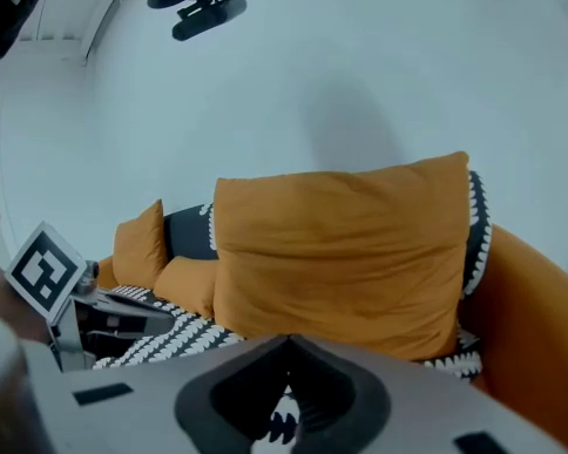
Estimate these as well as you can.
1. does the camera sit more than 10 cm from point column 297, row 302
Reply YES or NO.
YES
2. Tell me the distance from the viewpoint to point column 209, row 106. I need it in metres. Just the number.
0.593
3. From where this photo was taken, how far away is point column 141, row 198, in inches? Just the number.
37.0
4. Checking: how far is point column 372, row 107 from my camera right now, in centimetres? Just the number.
39.3
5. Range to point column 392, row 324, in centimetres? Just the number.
24.2
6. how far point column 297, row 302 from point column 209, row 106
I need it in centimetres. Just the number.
73.4
